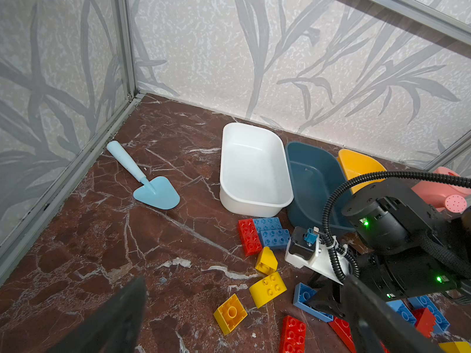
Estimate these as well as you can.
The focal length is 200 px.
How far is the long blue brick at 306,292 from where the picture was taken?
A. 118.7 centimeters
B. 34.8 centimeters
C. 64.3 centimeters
B
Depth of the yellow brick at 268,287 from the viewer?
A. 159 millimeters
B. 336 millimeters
B
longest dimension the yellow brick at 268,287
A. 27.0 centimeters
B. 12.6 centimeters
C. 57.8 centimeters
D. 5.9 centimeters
D
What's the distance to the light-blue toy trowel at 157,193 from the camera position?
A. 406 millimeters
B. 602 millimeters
A
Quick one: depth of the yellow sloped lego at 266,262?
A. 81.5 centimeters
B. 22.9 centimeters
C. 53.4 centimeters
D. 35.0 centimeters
D
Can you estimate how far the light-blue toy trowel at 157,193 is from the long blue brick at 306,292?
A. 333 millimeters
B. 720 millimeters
A
